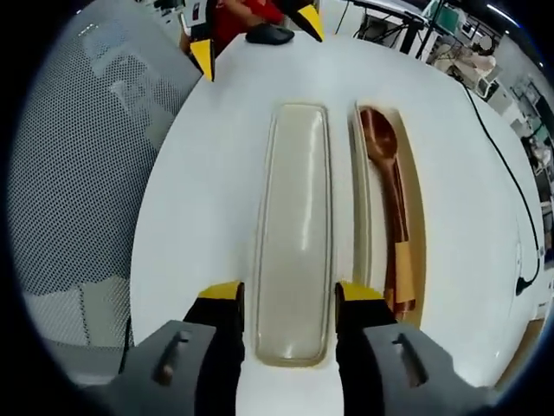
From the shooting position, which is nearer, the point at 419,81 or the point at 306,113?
the point at 306,113

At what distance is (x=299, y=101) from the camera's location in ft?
0.588

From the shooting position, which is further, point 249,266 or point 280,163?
point 280,163

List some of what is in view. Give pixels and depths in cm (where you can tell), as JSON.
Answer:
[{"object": "black mouse", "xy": [270, 35]}, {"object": "spoon", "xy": [382, 146], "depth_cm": 14.2}, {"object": "lid", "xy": [293, 234], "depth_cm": 13.3}]

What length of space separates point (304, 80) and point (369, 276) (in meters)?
0.225

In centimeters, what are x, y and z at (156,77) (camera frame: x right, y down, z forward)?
(-16.6, -16.2, 14.8)

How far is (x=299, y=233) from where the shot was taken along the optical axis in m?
0.134

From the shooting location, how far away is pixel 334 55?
0.732ft

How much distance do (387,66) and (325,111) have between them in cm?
21.1

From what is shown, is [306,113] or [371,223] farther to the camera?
[306,113]

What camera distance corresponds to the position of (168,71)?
0.532ft

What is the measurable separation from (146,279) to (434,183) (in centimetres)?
29.8

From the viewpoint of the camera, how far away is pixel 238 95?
187mm

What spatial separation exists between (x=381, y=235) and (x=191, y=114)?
232 millimetres

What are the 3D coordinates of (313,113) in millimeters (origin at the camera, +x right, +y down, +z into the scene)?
(29, -94, 173)

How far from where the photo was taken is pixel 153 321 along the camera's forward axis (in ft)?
0.352

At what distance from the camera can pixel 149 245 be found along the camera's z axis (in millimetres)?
131

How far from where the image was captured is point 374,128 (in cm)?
14.5
